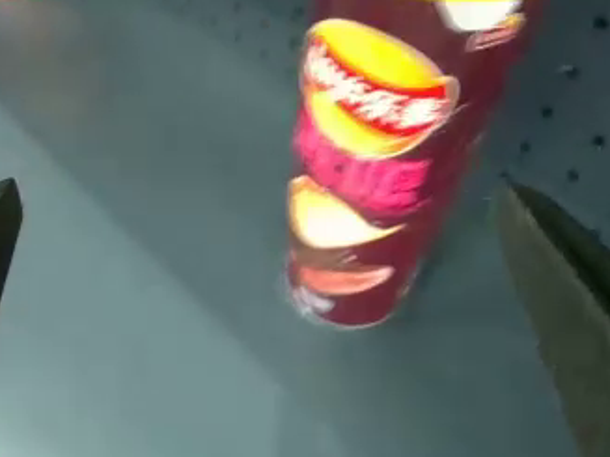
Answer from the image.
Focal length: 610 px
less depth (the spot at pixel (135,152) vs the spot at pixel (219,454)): the spot at pixel (219,454)
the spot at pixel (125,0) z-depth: 45.1 centimetres
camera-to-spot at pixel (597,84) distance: 27.9 centimetres
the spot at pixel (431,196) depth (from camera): 23.4 centimetres
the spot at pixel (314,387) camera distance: 30.3 centimetres
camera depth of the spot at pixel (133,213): 34.5 centimetres
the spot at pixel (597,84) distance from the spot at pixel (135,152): 24.4 centimetres
